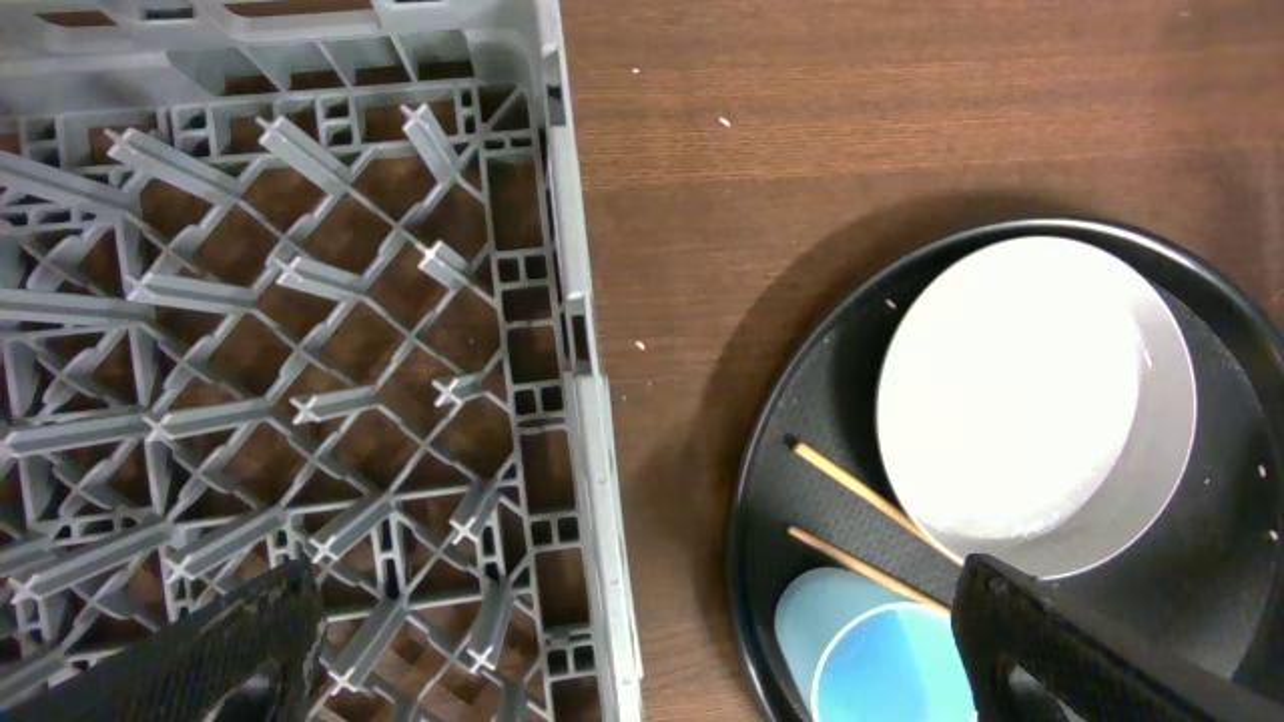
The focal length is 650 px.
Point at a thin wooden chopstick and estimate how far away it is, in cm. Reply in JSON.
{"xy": [853, 562], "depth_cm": 35.8}
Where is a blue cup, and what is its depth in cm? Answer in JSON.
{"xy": [867, 642], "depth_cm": 31.8}
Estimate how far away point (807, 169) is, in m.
0.362
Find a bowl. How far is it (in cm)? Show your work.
Position in the image: (1036, 410)
Edges: (886, 360), (1191, 446)
Apparent size = sqrt((1191 - 886)**2 + (446 - 360)**2) = 317 px
Physical size ~ 18.1 cm
Depth = focal length * physical size / apparent size = 650 * 18.1 / 317 = 37.1 cm
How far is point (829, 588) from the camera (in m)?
0.326
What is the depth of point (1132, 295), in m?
0.359
